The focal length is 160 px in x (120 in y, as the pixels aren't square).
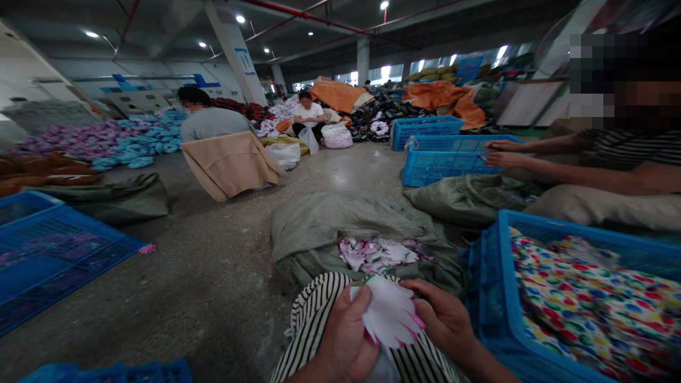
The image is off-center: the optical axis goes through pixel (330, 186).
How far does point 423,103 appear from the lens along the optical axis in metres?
2.644

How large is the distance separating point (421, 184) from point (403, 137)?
40.63 inches

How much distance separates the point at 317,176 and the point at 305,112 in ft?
4.460

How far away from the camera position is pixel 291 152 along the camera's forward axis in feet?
6.004

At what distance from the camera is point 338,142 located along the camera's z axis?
2.290m

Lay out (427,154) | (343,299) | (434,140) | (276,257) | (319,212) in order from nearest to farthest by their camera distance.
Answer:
(343,299)
(276,257)
(319,212)
(427,154)
(434,140)

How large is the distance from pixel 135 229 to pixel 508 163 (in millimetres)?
2242

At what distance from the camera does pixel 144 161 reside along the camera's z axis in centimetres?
239.9

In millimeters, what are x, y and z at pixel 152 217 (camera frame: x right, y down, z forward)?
(-1339, 314, 1229)

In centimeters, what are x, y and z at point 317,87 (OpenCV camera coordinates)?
(-21.9, -240.5, 298.7)

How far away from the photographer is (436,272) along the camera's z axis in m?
0.616

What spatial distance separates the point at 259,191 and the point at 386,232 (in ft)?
3.866

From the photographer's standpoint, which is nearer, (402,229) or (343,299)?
(343,299)

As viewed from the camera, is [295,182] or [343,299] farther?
[295,182]

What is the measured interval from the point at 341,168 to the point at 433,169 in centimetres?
92.3

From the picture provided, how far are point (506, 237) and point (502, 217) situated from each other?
3.92 inches

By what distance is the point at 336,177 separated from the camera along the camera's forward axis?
1.655 meters

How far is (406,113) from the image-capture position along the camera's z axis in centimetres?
270.5

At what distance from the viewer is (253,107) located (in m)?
3.865

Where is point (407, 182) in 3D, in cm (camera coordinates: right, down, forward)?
(66.9, -4.4, 139.3)

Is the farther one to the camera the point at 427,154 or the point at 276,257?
the point at 427,154

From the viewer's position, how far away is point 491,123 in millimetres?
2459

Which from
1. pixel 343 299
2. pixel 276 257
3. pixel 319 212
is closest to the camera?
pixel 343 299
